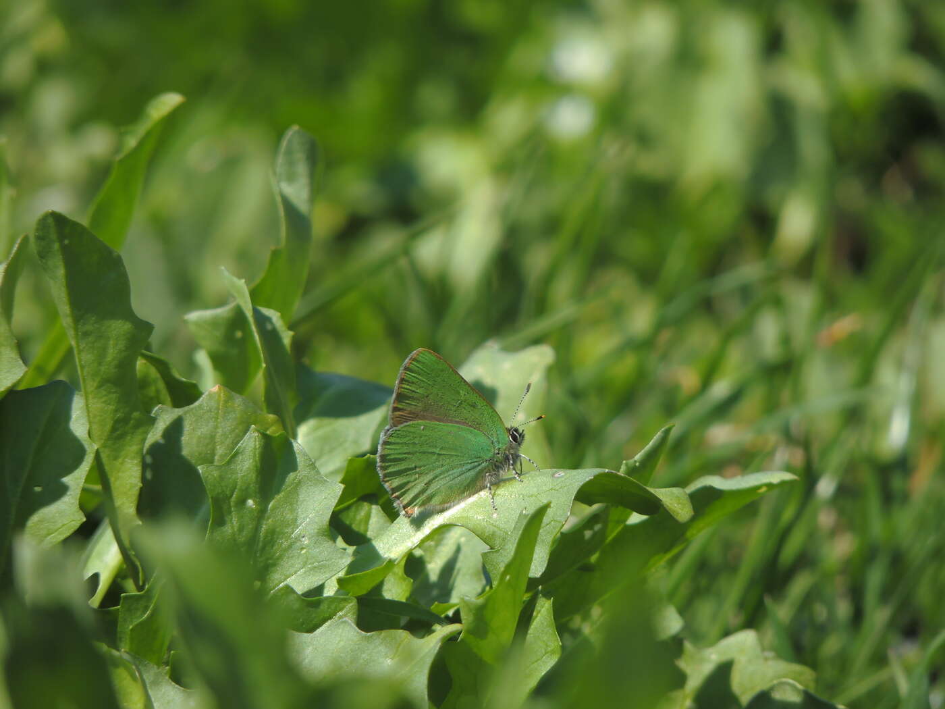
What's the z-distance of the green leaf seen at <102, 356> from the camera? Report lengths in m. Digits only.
0.151

